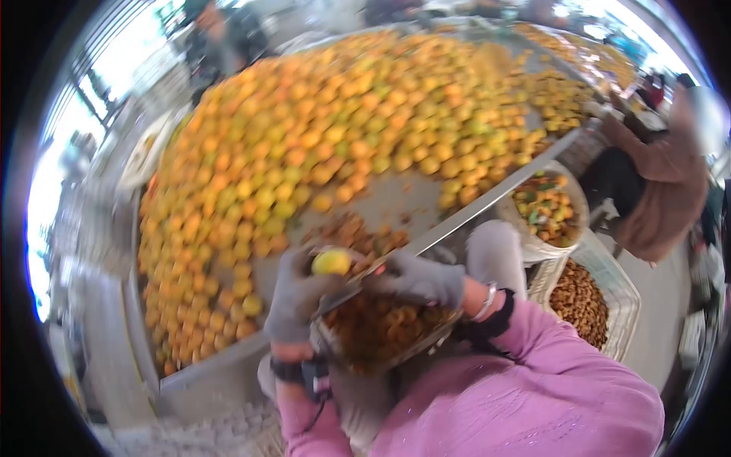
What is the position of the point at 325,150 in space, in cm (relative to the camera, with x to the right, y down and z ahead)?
(-13.2, -18.0, 49.2)

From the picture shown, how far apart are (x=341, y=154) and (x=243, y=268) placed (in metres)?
0.339

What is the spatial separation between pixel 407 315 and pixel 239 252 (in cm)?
42.6

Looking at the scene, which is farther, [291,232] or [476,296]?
[291,232]

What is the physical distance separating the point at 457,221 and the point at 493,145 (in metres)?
0.238

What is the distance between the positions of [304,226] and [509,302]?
0.434m

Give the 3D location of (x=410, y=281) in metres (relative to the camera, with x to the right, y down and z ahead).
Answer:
(0.034, 0.065, 0.291)

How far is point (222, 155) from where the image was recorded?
0.427 meters

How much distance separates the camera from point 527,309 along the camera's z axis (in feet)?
0.925

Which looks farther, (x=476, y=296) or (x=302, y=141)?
(x=302, y=141)

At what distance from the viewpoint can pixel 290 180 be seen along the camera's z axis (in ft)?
1.596

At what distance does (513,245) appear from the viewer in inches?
15.52

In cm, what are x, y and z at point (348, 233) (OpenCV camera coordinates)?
(-7.1, 0.7, 46.3)

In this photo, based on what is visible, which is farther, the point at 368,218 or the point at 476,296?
the point at 368,218

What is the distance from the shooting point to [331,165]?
502 mm

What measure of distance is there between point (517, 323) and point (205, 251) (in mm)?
658

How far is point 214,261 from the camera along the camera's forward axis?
44.9 cm

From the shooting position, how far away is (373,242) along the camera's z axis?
0.455m

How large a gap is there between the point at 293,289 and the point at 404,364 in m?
0.351

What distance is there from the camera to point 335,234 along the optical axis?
1.524 feet

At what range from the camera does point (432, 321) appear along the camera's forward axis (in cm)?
56.5
